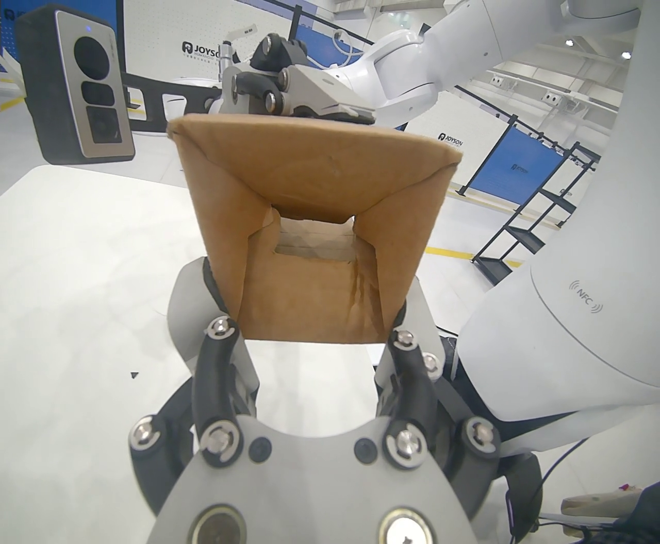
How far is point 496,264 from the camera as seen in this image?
2.153 metres

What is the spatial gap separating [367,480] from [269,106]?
0.143 metres

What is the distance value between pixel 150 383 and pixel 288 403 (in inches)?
6.21

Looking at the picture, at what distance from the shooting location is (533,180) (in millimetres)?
3638

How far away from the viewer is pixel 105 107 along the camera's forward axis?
111 mm

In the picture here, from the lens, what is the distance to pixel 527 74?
4.037 meters

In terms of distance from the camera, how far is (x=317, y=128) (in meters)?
0.069

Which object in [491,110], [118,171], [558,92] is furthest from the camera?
[558,92]

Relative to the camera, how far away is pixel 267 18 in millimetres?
1968

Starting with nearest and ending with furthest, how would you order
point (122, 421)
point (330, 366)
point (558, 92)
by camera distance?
point (122, 421) → point (330, 366) → point (558, 92)

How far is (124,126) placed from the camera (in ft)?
0.401

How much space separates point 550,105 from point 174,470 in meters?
6.287

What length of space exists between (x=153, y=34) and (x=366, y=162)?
3.083 metres

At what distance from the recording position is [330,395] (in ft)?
1.076

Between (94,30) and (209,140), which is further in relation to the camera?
(94,30)

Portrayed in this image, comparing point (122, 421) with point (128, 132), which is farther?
point (122, 421)

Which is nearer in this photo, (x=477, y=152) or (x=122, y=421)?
(x=122, y=421)

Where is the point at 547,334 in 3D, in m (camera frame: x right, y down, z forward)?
(0.271, 0.067, 0.272)

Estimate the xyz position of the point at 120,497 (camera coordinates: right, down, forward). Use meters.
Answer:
(-0.167, 0.190, 0.190)

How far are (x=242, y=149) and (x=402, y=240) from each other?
0.207 feet

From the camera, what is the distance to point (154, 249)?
15.54 inches

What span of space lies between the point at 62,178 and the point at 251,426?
63.2 centimetres

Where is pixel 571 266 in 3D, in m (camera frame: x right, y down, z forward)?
(0.278, -0.012, 0.250)
